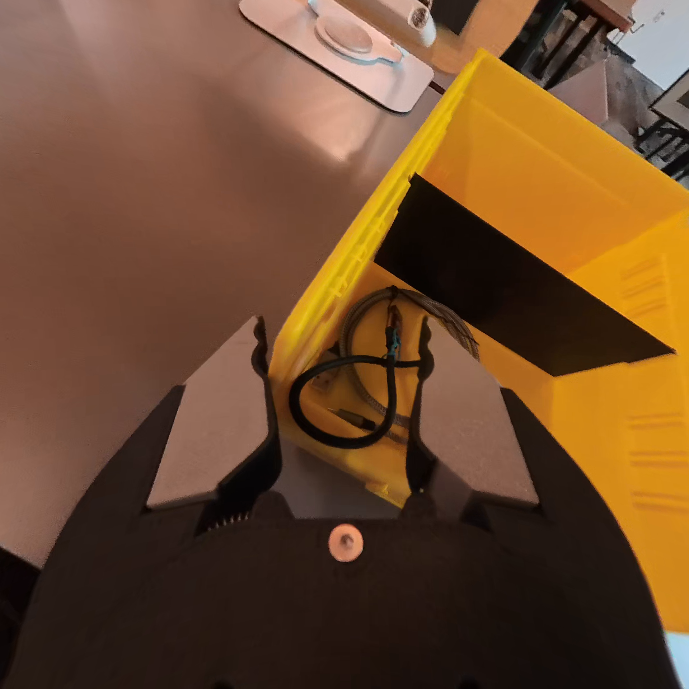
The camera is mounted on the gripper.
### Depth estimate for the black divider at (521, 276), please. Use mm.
182 mm

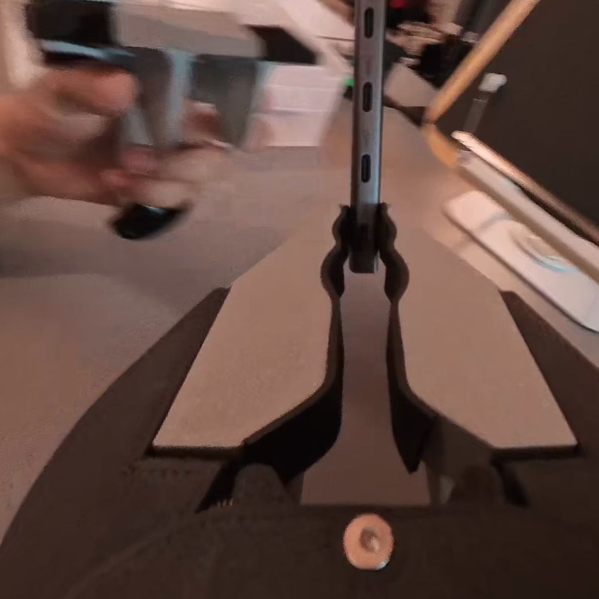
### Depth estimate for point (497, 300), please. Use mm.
88 mm

